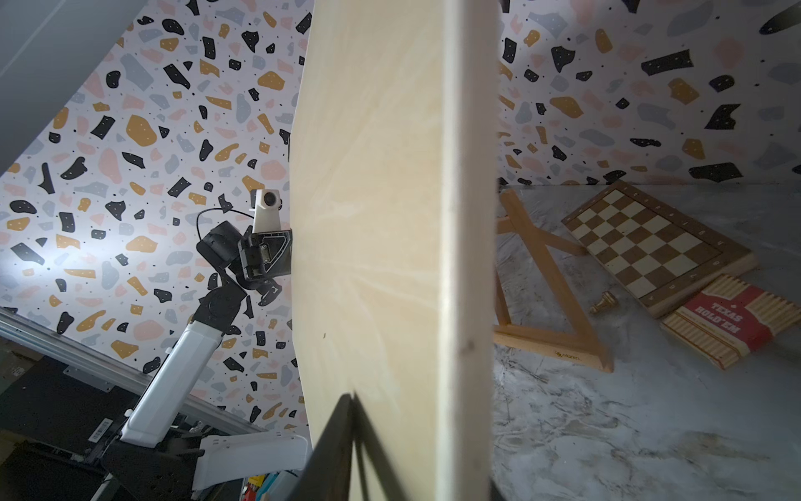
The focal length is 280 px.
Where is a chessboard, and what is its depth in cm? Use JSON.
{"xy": [663, 254], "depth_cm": 39.8}
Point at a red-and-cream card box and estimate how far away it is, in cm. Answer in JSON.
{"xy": [716, 315], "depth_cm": 32.9}
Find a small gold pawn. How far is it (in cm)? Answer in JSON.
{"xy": [607, 303], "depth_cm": 43.3}
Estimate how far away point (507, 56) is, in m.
0.53
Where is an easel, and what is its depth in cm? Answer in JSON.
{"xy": [580, 348], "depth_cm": 38.2}
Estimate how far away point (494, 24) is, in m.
0.04
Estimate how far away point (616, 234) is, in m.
0.47
